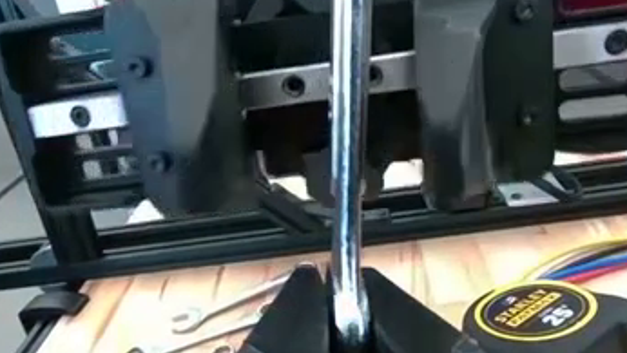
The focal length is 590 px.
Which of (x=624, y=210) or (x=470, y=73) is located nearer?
(x=470, y=73)

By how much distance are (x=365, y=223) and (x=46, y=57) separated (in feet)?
1.29

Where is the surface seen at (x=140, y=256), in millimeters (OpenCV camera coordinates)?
(-161, 74, 534)

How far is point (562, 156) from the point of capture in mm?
599

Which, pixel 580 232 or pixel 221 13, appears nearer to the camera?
pixel 221 13

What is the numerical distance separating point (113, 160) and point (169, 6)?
5.1 centimetres

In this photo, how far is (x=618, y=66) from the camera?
144mm

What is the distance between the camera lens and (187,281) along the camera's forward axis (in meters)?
0.51

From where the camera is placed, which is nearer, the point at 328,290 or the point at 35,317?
the point at 328,290

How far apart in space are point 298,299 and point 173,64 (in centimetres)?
6.1

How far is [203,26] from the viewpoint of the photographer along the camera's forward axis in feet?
0.41

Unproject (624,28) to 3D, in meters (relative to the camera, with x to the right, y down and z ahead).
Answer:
(0.072, -0.034, 0.140)

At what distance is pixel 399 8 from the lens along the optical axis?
138mm

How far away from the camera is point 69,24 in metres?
0.15

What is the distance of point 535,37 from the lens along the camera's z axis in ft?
0.41

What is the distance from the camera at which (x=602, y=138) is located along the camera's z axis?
150 mm

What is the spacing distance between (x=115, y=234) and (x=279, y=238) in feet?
0.58

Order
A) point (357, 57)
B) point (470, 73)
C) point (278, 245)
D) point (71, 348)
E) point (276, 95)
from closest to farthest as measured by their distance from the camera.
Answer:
point (357, 57) < point (470, 73) < point (276, 95) < point (71, 348) < point (278, 245)

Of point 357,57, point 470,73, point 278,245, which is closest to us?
point 357,57

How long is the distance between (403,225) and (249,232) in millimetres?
143

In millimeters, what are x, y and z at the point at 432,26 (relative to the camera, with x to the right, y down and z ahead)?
(23, -30, 118)

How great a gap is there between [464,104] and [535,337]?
0.22m

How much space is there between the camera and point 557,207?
501 millimetres
